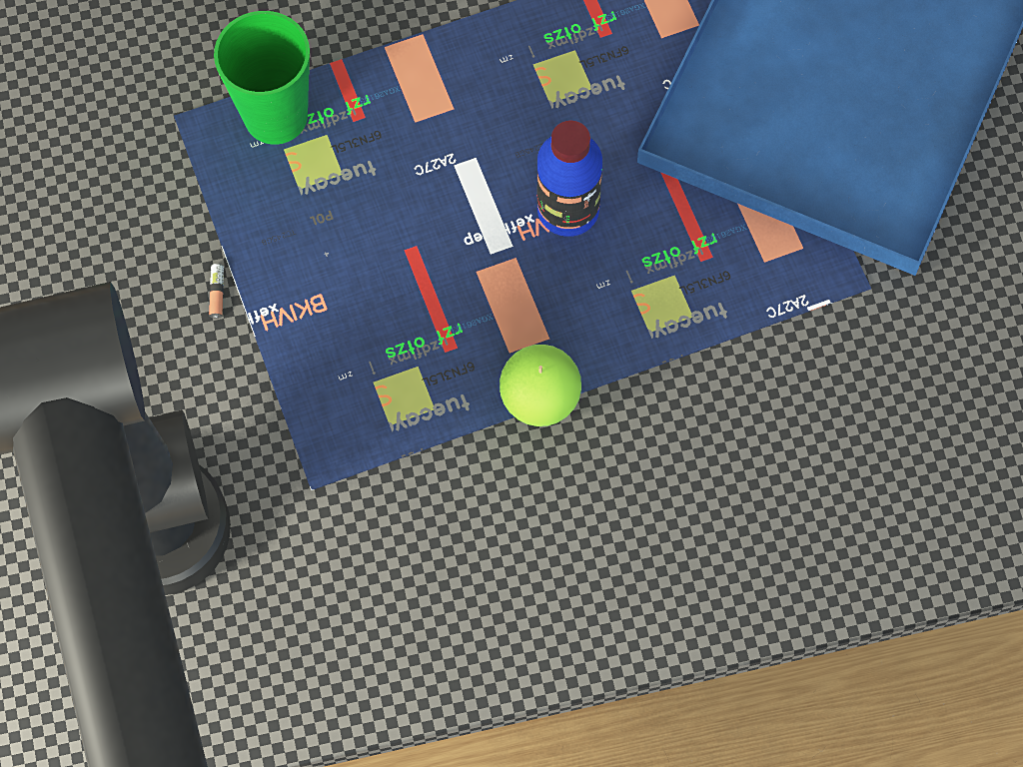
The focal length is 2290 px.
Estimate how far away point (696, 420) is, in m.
1.814
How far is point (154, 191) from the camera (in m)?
1.889
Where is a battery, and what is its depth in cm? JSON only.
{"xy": [216, 291], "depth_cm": 184.5}
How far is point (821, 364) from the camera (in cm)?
183.0
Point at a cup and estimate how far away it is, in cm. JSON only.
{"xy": [265, 66], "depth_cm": 188.6}
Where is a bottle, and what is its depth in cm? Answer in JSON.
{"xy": [568, 180], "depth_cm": 178.1}
